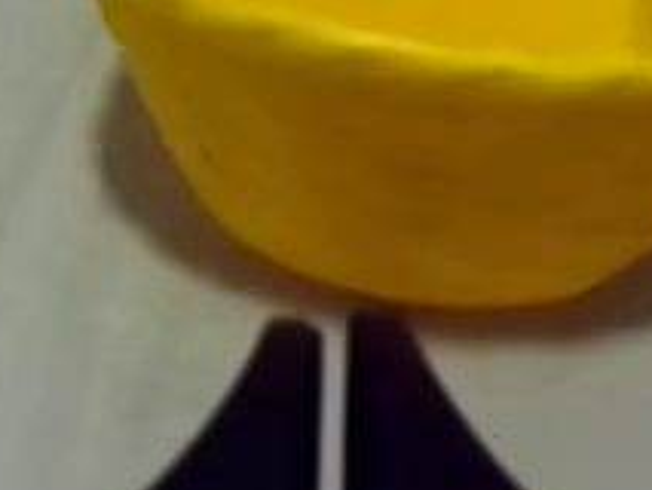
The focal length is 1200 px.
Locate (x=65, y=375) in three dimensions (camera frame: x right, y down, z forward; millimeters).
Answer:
(-64, 32, 288)

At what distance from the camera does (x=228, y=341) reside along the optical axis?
0.30 m

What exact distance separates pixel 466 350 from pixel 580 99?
95 millimetres

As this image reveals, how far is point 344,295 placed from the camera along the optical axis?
0.31 meters

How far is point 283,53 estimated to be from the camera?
0.743 feet

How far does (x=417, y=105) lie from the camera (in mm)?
229

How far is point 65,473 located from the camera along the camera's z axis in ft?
0.89

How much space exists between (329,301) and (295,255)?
0.064ft

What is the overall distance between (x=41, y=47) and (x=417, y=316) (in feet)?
0.47

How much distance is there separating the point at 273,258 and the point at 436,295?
4.6 centimetres

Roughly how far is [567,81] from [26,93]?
18.0 centimetres

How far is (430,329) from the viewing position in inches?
11.87

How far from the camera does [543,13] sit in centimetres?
37.0

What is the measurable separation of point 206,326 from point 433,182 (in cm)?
7.8

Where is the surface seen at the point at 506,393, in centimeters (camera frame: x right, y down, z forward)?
(4.5, 3.7, 29.3)

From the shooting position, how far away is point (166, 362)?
29.2cm

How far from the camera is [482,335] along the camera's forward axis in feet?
0.99

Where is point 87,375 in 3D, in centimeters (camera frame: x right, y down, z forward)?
(-5.9, 3.2, 28.8)
